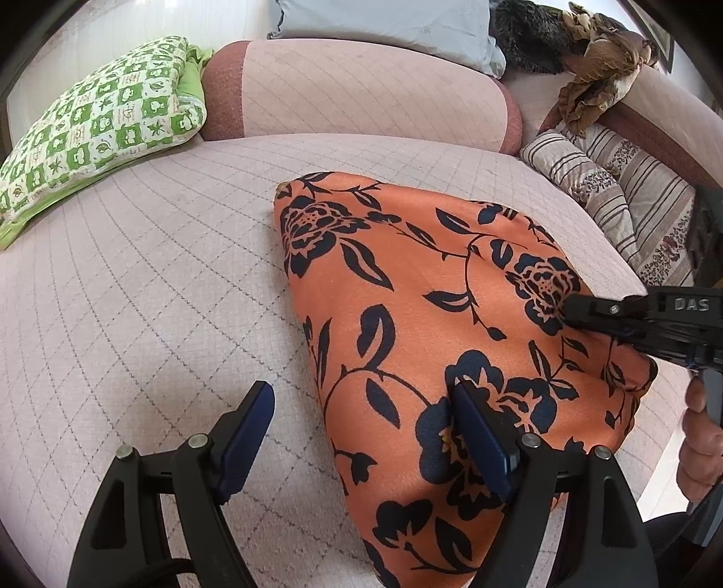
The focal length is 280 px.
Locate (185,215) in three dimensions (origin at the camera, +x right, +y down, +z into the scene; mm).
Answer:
(-182, -100, 237)

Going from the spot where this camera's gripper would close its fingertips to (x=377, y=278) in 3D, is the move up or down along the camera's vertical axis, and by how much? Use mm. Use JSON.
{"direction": "up", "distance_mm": 49}

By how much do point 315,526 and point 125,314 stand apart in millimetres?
197

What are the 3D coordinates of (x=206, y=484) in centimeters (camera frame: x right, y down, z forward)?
(-4.0, 4.5, 5.4)

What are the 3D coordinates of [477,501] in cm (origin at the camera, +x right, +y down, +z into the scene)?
(4.3, 7.0, 7.9)

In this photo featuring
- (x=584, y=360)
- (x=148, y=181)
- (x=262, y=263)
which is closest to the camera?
(x=584, y=360)

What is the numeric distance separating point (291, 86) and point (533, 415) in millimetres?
574

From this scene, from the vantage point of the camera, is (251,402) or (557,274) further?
(557,274)

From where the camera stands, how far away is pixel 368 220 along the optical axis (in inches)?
6.51

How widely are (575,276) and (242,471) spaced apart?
23.4 cm

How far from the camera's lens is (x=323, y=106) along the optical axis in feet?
1.385

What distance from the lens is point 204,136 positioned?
1.338 ft

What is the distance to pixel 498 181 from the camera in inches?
15.67

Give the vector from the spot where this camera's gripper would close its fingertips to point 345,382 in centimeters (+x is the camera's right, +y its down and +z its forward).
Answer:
(-0.6, -0.6, -2.2)

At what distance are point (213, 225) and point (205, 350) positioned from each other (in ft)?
0.450

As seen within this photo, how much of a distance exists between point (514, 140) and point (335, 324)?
0.757 m

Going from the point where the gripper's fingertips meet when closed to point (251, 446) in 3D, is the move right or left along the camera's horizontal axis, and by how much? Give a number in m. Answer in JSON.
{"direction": "left", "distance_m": 0.038}

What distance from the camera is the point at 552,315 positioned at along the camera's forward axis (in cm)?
15.3

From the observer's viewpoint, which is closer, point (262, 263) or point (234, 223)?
point (262, 263)

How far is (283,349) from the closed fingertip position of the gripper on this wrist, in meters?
0.061

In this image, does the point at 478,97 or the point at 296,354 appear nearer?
the point at 296,354

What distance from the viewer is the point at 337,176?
0.199 meters

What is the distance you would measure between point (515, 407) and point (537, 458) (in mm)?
51

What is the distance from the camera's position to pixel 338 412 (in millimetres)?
108

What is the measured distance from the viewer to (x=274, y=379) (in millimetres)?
155

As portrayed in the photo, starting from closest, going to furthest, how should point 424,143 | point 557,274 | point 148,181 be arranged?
point 557,274 < point 148,181 < point 424,143

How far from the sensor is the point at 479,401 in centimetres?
9.2
